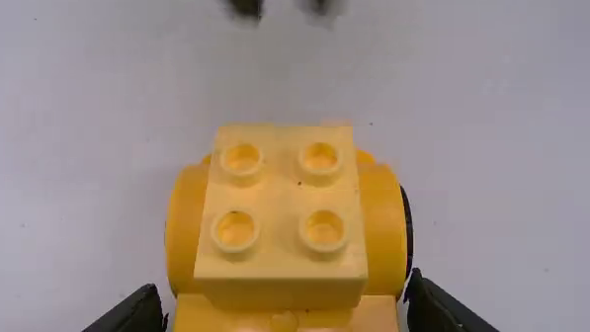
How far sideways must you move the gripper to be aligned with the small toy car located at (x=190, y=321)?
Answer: I need to move sideways to line up with the small toy car located at (x=190, y=321), and the move is 2.0 cm to the left.
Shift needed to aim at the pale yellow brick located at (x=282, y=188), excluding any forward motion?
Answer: To point right at the pale yellow brick located at (x=282, y=188), I need to shift 0.1 cm to the left and 3.3 cm up.
